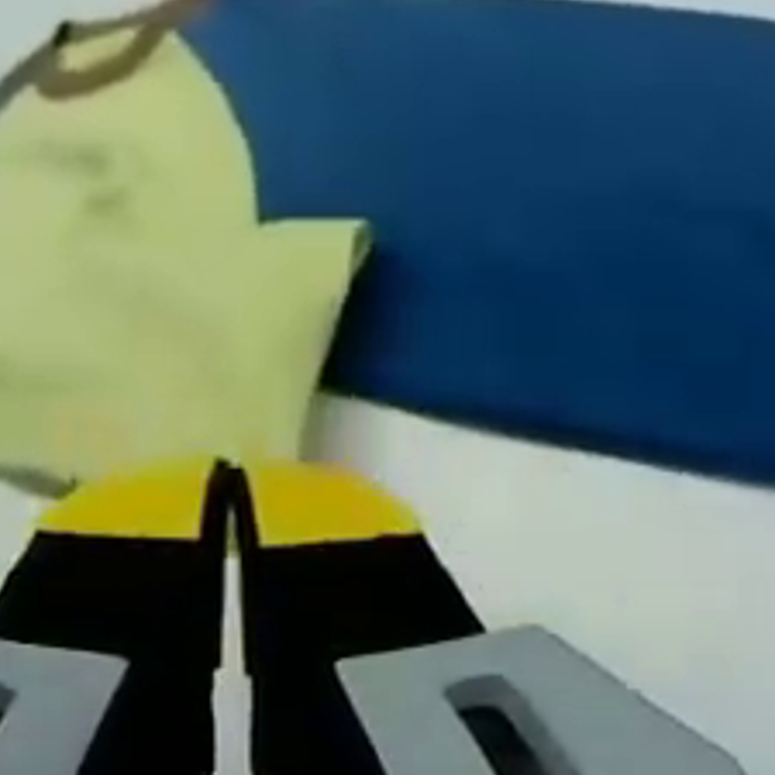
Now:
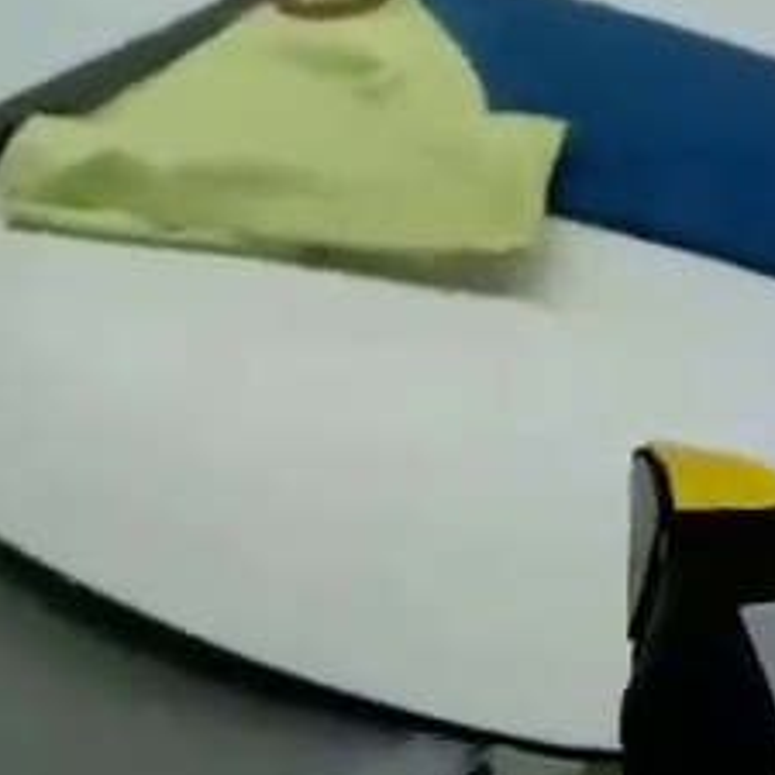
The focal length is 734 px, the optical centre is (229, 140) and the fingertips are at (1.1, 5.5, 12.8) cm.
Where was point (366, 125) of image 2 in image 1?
[94, 259]
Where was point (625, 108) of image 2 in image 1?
[462, 163]
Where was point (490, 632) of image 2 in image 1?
out of view
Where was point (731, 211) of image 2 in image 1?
[643, 338]
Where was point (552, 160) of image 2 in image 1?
[340, 295]
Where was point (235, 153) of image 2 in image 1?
out of view
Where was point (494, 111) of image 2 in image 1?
[265, 218]
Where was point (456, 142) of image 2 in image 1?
[196, 279]
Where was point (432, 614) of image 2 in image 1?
out of view
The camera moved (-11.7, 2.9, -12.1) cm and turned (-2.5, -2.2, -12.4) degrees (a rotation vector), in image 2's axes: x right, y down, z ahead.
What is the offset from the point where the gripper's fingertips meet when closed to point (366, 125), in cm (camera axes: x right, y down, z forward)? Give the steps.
Same point in image 1: (94, 259)
Lens distortion: small
With the camera's turn undone = (94, 259) rotated by (2.5, 2.2, 12.4) degrees = (105, 198)
Disparity in x = 105 − 366 = -261 px
Pixels from centre = 105 − 229 = -124 px
Depth = (focal length × move right − pixels from centre × move ahead) / disparity = (734 × (-11.7) − (-124) × (-12.1)) / (-261) = (-8587.8 − 1500.4) / (-261) = -10088.2 / (-261) = 38.7 cm
Right of the camera = (x − centre x) × depth / focal length = (366 − 229) × 38.7 / 734 = 7.2 cm
Down from the camera = (y − centre y) × depth / focal length = (125 − 140) × 38.7 / 734 = -0.8 cm
From the fingertips = (right, down, depth) − fingertips = (7.2, -0.8, 38.7) − (1.1, 5.5, 12.8) = (6.1, -6.3, 25.9) cm
Between the fingers? no
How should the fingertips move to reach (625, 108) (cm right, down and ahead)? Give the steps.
Same point in image 1: (462, 163)
Lens distortion: too large to triangulate
Depth by eye ≈ 30.8 cm
Right of the camera ≈ 18.6 cm
Down from the camera ≈ -1.5 cm
From the fingertips = (right, down, depth) − fingertips = (18.6, -1.5, 30.8) − (1.1, 5.5, 12.8) = (17.5, -7.0, 18.0) cm
Between the fingers? no
